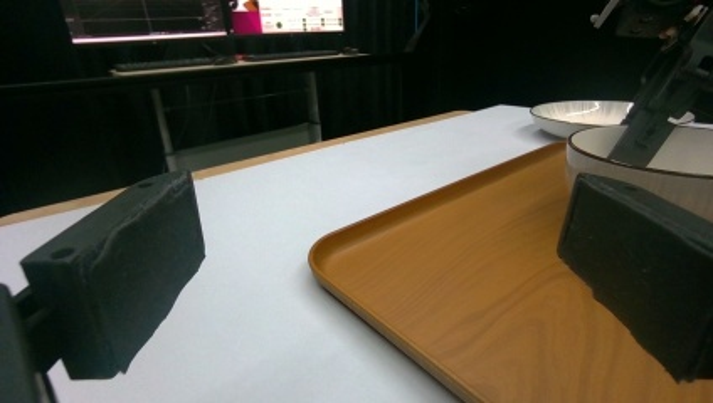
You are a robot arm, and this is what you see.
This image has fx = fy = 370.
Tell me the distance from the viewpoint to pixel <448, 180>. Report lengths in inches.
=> Around 14.7 in
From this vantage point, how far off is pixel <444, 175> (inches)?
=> Around 15.2 in
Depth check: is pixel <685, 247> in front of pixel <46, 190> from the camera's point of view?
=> Yes
